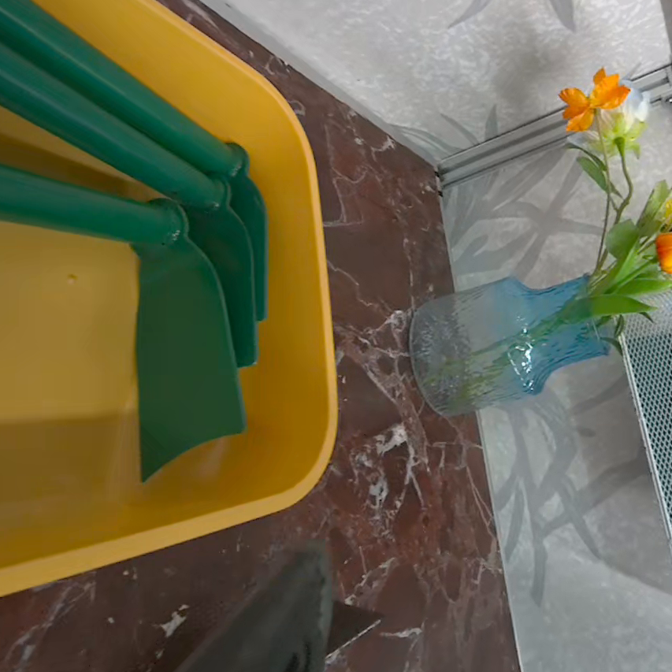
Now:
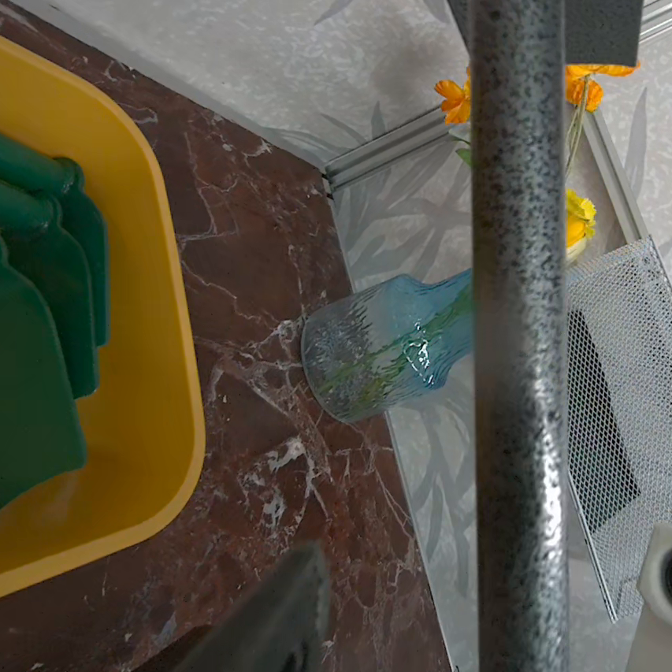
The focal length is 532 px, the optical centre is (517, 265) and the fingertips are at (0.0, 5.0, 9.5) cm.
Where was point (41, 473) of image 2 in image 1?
[206, 433]
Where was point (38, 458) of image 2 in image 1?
[205, 419]
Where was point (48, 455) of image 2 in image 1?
[213, 417]
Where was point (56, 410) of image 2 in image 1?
[221, 376]
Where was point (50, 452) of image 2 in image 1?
[214, 415]
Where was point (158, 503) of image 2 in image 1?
[297, 474]
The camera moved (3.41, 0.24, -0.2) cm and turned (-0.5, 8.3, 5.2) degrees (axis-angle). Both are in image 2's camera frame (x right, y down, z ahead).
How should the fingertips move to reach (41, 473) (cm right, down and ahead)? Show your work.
Match in image 1: (206, 433)
Lens distortion: small
Corrected for the turn = (206, 433) rotated by (0.5, -8.3, -5.2) degrees = (112, 479)
Shift in x = 112 - 41 = 71 px
Pixels from centre = 112 - 517 = -405 px
Depth = (focal length × move right - pixels from centre × move ahead) / shift = (532 × 3.41 - (-405) × (-0.2)) / 71 = (1814.12 - 81) / 71 = 1733.12 / 71 = 24.4 cm
Right of the camera ≈ -21.9 cm
Down from the camera ≈ 9.0 cm
From the fingertips = (right, down, depth) - fingertips = (-21.9, 9.0, 24.4) - (0.0, 5.0, 9.5) = (-21.9, 4.0, 14.9) cm
Between the fingers? no
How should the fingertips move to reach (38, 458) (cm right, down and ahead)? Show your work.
Match in image 1: (205, 419)
Lens distortion: small
Corrected for the turn = (205, 419) rotated by (0.5, -8.3, -5.2) degrees = (110, 464)
Shift in x = 110 - 38 = 72 px
Pixels from centre = 110 - 517 = -407 px
Depth = (focal length × move right - pixels from centre × move ahead) / shift = (532 × 3.41 - (-407) × (-0.2)) / 72 = (1814.12 - 81.4) / 72 = 1732.72 / 72 = 24.1 cm
Right of the camera ≈ -21.8 cm
Down from the camera ≈ 8.2 cm
From the fingertips = (right, down, depth) - fingertips = (-21.8, 8.2, 24.1) - (0.0, 5.0, 9.5) = (-21.8, 3.2, 14.6) cm
Between the fingers? no
